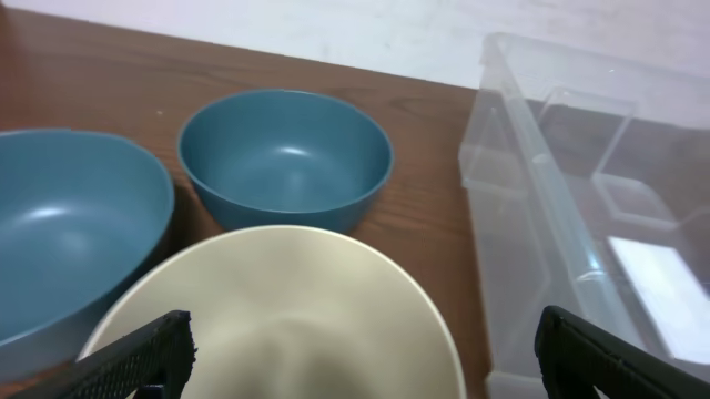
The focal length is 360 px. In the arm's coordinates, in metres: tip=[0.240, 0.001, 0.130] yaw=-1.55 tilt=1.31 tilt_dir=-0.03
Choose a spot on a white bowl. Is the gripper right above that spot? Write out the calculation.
White bowl: pixel (318, 326)
Going straight down, the gripper lands: below the picture
Error right in the picture: about 0.001 m
Error up in the picture: about 0.077 m
Picture right, in the arm's axes = (cos(yaw), sin(yaw)) = (cos(-1.55), sin(-1.55)) = (0.021, -1.000)
Picture up, in the arm's axes = (-sin(yaw), cos(yaw)) = (1.000, 0.021)
Move = error right * picture right + error up * picture up = 0.001 * (0.021, -1.000) + 0.077 * (1.000, 0.021) = (0.077, 0.001) m
New position = tip + move = (0.240, 0.001) + (0.077, 0.001) = (0.317, 0.002) m
Distance to move = sqrt(0.077^2 + 0.001^2) = 0.077 m
Lined up (within 0.02 m)? 0.077 >= 0.02, so no
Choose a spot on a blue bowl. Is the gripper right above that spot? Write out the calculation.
Blue bowl: pixel (87, 197)
Going straight down, the gripper lands: below the picture
Error right in the picture: about -0.192 m
Error up in the picture: about 0.164 m
Picture right, in the arm's axes = (cos(yaw), sin(yaw)) = (cos(-1.55), sin(-1.55)) = (0.021, -1.000)
Picture up, in the arm's axes = (-sin(yaw), cos(yaw)) = (1.000, 0.021)
Move = error right * picture right + error up * picture up = -0.192 * (0.021, -1.000) + 0.164 * (1.000, 0.021) = (0.160, 0.195) m
New position = tip + move = (0.240, 0.001) + (0.160, 0.195) = (0.400, 0.196) m
Distance to move = sqrt(0.160^2 + 0.195^2) = 0.252 m
Lined up (within 0.02 m)? 0.252 >= 0.02, so no
